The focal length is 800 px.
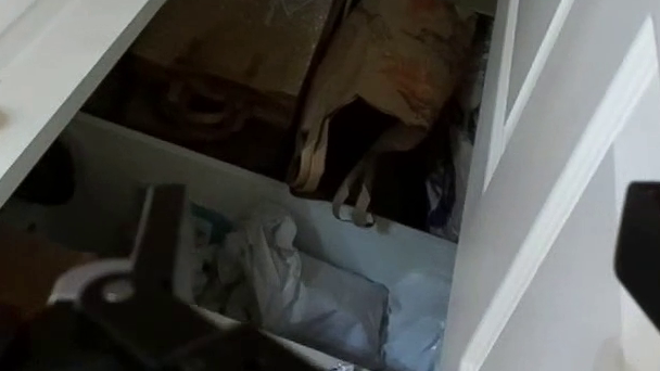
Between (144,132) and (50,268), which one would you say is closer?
(50,268)

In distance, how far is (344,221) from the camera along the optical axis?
1330mm

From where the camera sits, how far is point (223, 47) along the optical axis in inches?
57.88

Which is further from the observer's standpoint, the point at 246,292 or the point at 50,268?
the point at 246,292

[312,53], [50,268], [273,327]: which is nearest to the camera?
[50,268]

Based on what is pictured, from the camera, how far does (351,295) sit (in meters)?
1.328

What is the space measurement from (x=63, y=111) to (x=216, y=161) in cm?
59.2

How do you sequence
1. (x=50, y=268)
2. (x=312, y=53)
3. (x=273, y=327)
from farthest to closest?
(x=312, y=53) > (x=273, y=327) > (x=50, y=268)

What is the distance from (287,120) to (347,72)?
23.3 cm

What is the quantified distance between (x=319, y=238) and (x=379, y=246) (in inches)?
4.01

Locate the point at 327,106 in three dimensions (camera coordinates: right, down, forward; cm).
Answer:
(-0.6, -12.3, 123.8)

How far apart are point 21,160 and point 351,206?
631 millimetres

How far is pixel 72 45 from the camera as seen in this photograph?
88.8 centimetres

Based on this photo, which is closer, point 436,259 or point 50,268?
point 50,268

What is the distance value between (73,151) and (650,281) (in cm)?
140.7

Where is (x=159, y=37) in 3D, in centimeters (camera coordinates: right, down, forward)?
(-32.6, -28.2, 147.7)

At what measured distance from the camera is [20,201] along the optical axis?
1.504 m

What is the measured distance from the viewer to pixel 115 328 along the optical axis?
10.6 centimetres

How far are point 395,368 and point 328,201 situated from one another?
281 millimetres

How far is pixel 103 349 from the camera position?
0.108m

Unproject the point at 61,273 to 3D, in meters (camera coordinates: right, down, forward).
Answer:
(-0.327, 0.108, 0.951)

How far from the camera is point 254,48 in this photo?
1.475m

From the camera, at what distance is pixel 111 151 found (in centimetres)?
142.7
